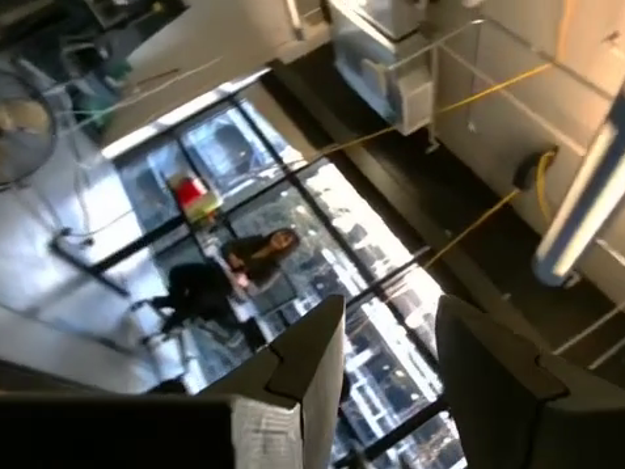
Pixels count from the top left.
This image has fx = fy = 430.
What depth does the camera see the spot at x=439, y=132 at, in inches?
161

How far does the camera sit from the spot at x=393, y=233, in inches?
150

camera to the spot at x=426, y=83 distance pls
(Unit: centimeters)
359

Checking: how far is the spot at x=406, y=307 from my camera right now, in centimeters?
353

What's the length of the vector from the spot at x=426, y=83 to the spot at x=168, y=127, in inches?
107

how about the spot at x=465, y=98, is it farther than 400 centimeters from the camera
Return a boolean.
false

